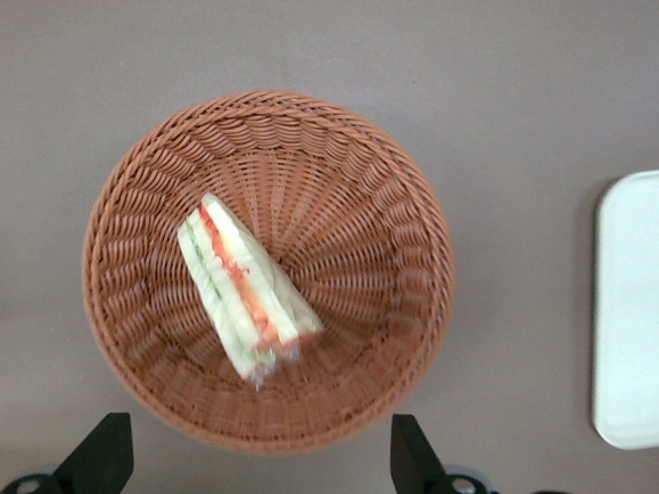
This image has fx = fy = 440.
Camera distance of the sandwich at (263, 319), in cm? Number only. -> 28.7
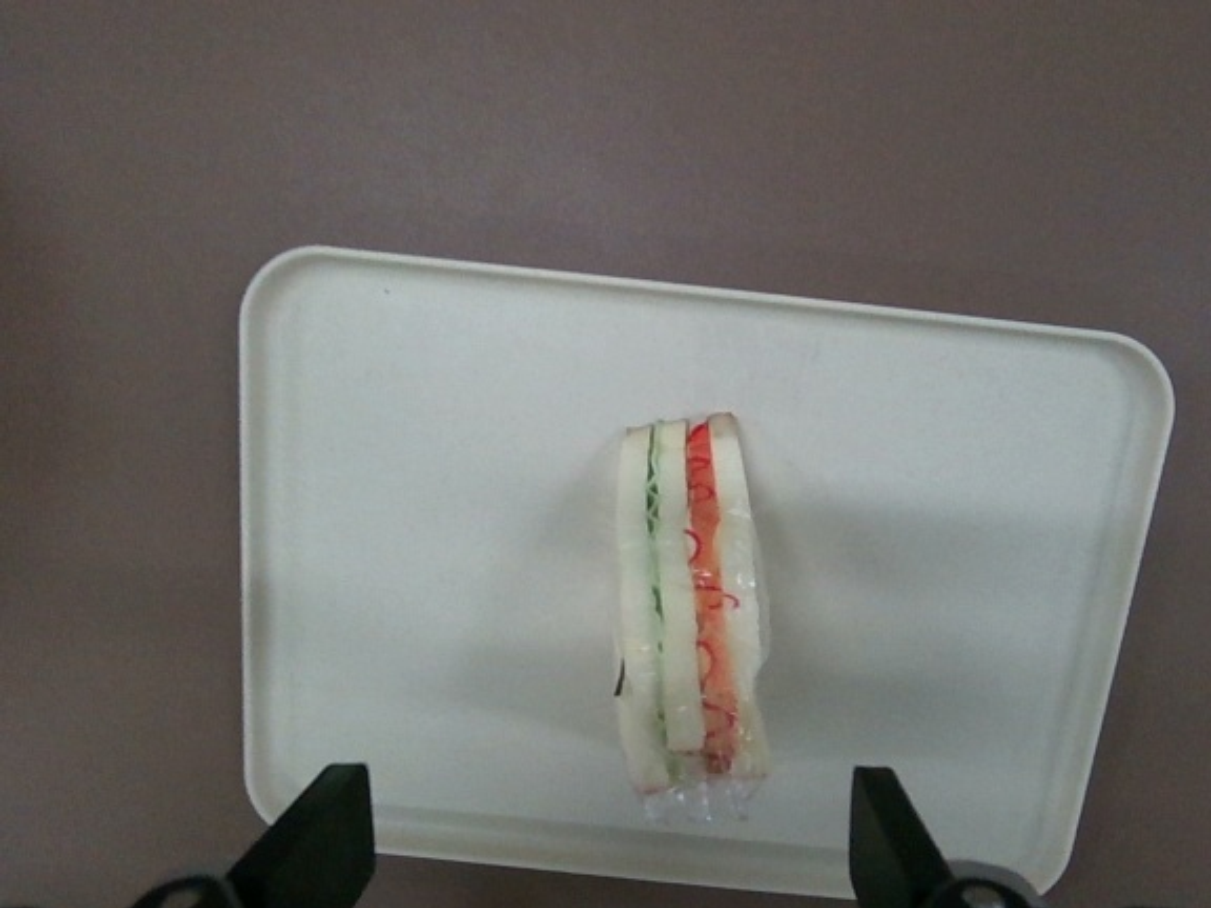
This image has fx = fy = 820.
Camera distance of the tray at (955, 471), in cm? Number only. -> 34.4
